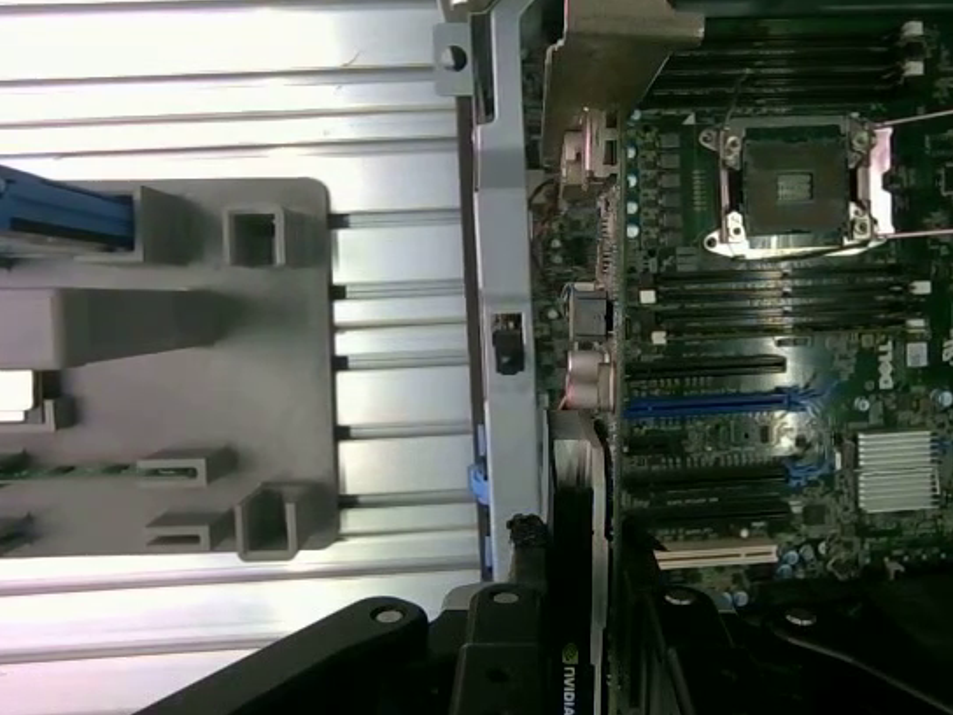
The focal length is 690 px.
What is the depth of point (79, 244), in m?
0.31
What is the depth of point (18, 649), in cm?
39.1
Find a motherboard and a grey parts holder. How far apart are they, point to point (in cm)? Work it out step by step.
Motherboard: pixel (789, 307), depth ≈ 37.5 cm
Grey parts holder: pixel (186, 344), depth ≈ 34.8 cm
Offset across the image ≈ 31.5 cm
Depth offset = 37.5 − 34.8 = 2.7 cm
Straight-line distance = √(offset across the image² + depth offset²) = √(31.5² + 2.7²) = 31.6 cm
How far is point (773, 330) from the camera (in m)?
0.38
